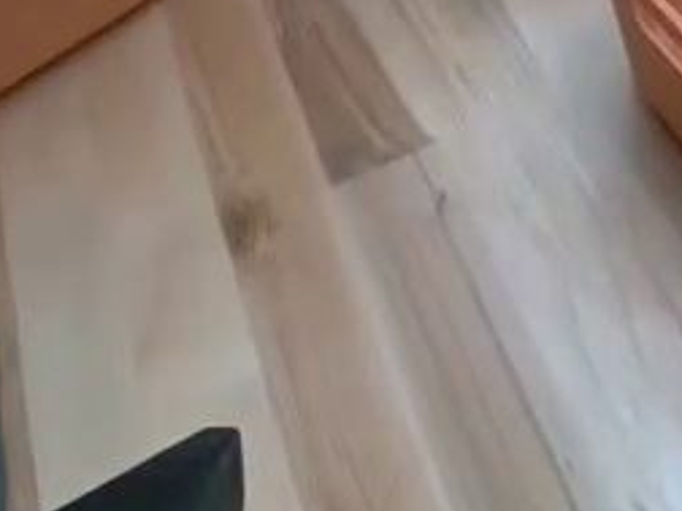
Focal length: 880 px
Comparing the spot at 342,82 with the spot at 566,336, the object at greater depth is the spot at 342,82.
Comparing the spot at 512,1 with the spot at 439,477, the object at greater depth is the spot at 512,1.
Comparing the spot at 60,41 with the spot at 247,314, the object at greater depth is the spot at 60,41.
In camera coordinates, the spot at 431,196 has a depth of 31.6 centimeters.
The 3D distance between the spot at 247,314 and the spot at 566,336 comes to 11.3 centimeters.
Going straight from the spot at 342,82 to the spot at 439,477 covers 16.7 centimeters.
The actual distance between the spot at 431,196 and the spot at 60,41 is close to 18.6 centimeters.
